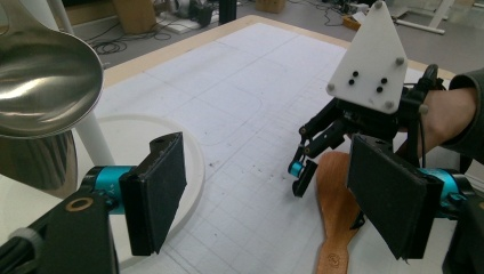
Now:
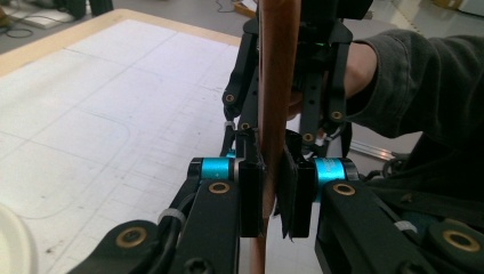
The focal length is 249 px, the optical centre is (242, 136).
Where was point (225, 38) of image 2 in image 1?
[341, 43]
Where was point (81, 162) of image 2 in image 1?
[228, 117]
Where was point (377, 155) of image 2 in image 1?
out of view
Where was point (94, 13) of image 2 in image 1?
[220, 21]
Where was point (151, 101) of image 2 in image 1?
[277, 84]
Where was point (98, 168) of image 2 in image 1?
[240, 123]
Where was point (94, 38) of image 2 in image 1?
[234, 35]
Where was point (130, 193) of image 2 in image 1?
[262, 143]
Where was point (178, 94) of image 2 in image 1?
[299, 82]
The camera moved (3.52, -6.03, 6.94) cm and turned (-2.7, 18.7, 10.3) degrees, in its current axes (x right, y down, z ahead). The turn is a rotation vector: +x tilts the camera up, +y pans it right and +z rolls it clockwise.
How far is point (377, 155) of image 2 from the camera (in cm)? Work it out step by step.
Match in image 1: out of view, so can't triangulate
Depth by eye ≈ 138.5 cm
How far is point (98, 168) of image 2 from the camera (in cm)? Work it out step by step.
Match in image 1: (240, 123)
Lens distortion: small
Corrected for the turn = (240, 123) rotated by (2.7, -18.7, -10.3) degrees = (152, 118)
Shift in x = 152 − 98 = 54 px
Pixels from centre = 152 − 242 = -90 px
Depth = (focal length × move right − pixels from centre × move ahead) / shift = (249 × 3.52 − (-90) × 6.94) / 54 = (876.48 − (-624.6)) / 54 = 1501.08 / 54 = 27.8 cm
